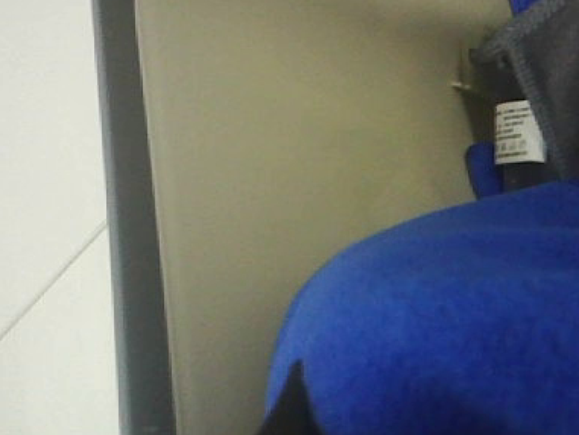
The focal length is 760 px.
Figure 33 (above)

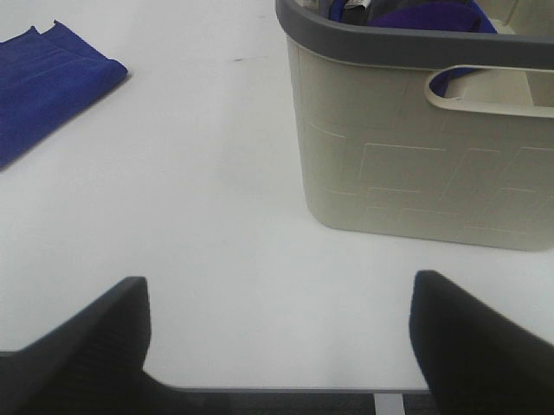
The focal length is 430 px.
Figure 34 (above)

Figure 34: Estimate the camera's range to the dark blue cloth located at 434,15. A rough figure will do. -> Estimated at 49 cm.
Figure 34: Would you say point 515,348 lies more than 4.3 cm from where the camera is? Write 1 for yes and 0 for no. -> 1
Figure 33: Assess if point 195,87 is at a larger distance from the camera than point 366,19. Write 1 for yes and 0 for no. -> 0
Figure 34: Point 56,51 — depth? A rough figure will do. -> Somewhere near 52 cm.
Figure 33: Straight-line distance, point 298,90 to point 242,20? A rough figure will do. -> Best guess: 3 cm.
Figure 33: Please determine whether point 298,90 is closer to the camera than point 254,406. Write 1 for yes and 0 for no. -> 0
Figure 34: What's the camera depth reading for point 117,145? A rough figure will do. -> It's 44 cm away.
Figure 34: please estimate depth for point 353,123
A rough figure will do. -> 25 cm or so.
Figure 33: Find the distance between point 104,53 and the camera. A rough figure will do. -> Maybe 22 cm.
